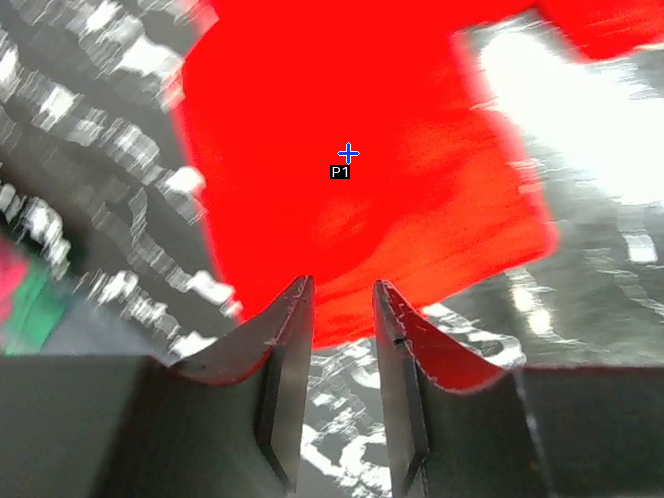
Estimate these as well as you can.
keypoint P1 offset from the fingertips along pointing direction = 12.0 centimetres
